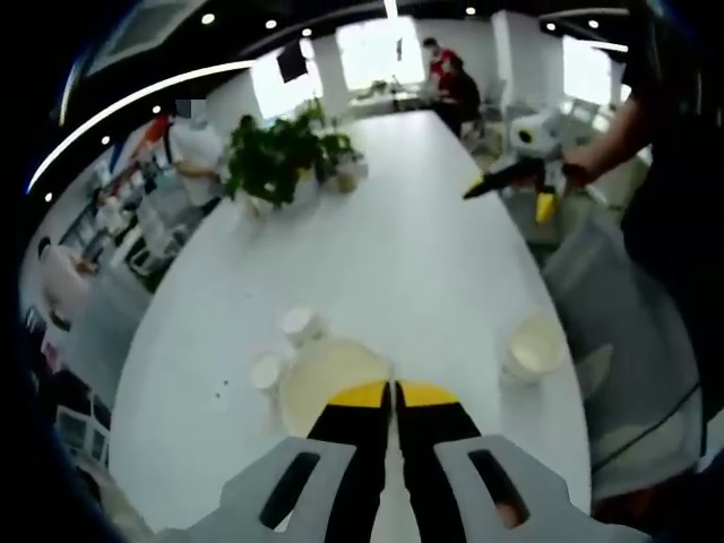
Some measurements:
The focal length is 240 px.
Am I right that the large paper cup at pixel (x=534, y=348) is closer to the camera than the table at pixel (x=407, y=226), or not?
Yes
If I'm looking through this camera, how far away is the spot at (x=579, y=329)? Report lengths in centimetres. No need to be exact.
~30 centimetres
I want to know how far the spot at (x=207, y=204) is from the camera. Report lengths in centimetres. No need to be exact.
~107 centimetres
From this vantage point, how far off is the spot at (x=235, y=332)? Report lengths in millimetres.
~416 millimetres
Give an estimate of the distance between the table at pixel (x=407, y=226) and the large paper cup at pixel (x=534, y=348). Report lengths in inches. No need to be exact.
~15 inches
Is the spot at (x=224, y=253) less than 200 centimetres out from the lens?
Yes
